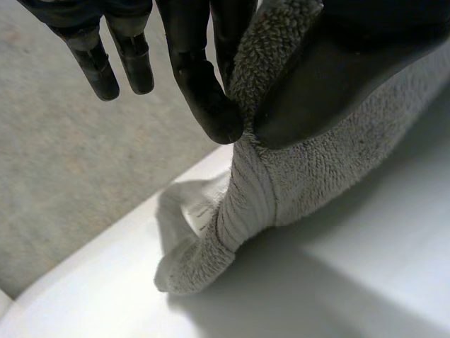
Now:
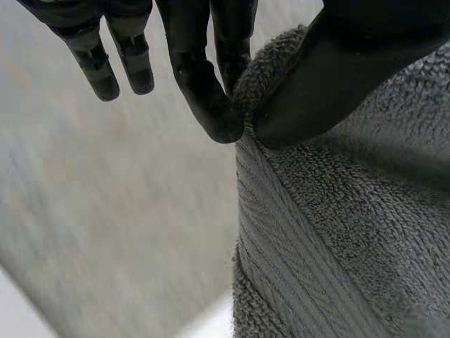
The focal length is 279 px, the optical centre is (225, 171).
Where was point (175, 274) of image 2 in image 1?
[78, 191]
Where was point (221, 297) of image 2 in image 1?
[124, 214]
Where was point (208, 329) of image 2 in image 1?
[107, 237]
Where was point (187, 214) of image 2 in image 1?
[89, 135]
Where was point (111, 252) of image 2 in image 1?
[7, 168]
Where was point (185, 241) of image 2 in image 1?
[88, 161]
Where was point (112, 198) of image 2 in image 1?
[6, 113]
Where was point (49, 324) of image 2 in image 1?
out of view
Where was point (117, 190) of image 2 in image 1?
[11, 106]
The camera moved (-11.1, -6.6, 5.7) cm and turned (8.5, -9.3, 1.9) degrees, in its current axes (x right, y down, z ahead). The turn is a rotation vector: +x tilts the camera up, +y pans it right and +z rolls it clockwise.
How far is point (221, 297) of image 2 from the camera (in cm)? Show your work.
Same point in image 1: (124, 214)
Lens distortion: small
Corrected for the turn = (124, 214) rotated by (-8.5, 9.3, -1.9) degrees = (172, 257)
Disparity in x = 172 − 221 = -49 px
Pixels from centre = 172 − 225 = -53 px
Depth = (focal length × move right − pixels from centre × move ahead) ÷ disparity = (279 × (-11.1) − (-53) × 5.7) ÷ (-49) = (-3096.9 − (-302.1)) ÷ (-49) = -2794.8 ÷ (-49) = 57.0 cm
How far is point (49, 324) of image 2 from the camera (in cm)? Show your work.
Same point in image 1: out of view, so can't triangulate
Estimated depth ≈ 50.2 cm
